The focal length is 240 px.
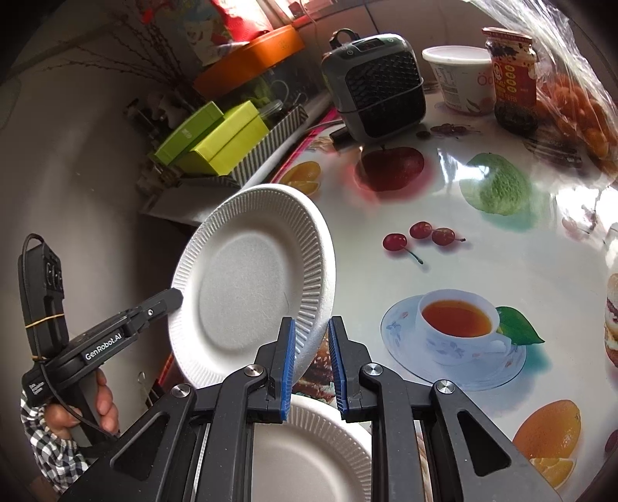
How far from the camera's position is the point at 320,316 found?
0.401 ft

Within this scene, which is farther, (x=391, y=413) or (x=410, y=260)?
(x=410, y=260)

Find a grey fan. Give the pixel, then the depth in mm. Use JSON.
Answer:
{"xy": [376, 85], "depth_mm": 197}

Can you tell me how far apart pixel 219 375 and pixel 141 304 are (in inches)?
3.54

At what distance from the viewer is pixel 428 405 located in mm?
63

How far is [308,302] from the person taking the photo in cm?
13.6

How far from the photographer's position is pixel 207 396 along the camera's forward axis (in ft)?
0.229

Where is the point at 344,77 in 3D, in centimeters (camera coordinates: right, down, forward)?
(3.7, -19.0, 18.8)

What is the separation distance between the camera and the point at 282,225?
17.3 cm

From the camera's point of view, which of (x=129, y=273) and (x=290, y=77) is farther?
(x=129, y=273)

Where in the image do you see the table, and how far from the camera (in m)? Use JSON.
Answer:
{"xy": [483, 216], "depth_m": 0.159}

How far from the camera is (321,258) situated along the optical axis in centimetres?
13.6

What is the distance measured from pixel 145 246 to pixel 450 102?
1.103 metres

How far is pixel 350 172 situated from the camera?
0.871ft

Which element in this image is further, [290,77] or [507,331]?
[290,77]

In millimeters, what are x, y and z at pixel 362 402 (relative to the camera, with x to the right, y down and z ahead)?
(18, 46, 68)

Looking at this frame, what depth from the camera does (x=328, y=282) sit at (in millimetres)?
127

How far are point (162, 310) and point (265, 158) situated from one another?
0.332m

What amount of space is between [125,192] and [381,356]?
1044 mm
